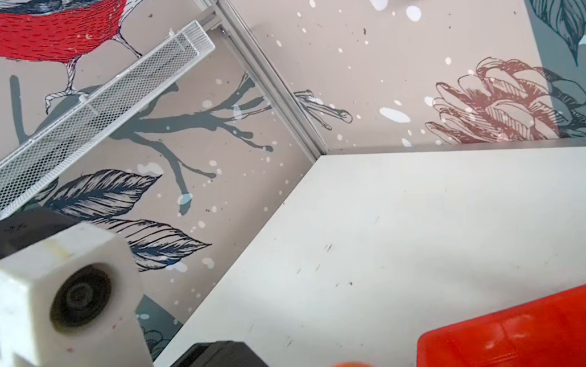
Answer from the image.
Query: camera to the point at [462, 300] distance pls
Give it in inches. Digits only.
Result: 15.5
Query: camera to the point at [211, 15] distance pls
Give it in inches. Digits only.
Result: 31.6
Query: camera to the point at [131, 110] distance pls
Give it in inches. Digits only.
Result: 27.9
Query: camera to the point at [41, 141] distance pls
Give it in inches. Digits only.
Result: 25.3
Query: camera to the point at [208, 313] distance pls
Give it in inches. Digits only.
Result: 28.2
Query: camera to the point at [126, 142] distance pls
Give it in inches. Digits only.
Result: 29.5
